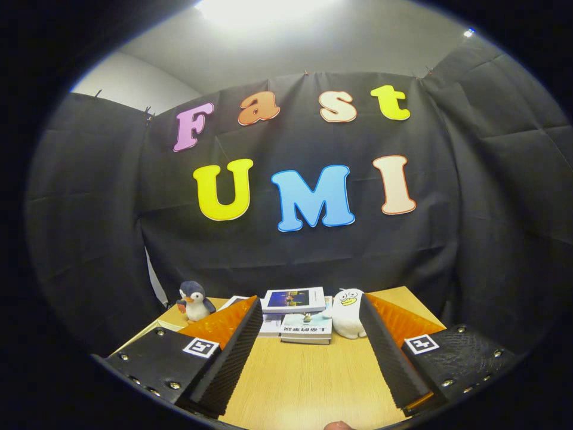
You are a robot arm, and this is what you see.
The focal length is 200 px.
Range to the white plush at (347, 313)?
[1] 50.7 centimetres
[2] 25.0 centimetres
1
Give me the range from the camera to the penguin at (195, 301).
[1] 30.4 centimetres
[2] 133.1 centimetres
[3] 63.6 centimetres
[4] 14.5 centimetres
3
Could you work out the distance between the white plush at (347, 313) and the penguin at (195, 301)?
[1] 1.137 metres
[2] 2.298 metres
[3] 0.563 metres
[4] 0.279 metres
3
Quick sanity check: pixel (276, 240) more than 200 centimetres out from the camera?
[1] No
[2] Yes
1
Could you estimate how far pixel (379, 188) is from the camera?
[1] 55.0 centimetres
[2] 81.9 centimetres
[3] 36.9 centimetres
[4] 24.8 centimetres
2
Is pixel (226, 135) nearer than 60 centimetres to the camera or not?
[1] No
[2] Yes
1
